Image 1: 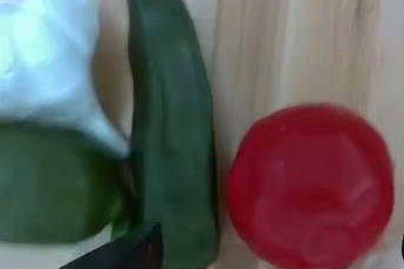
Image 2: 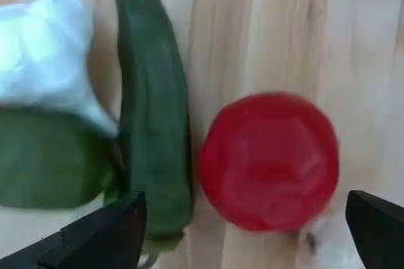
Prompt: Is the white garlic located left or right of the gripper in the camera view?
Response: left

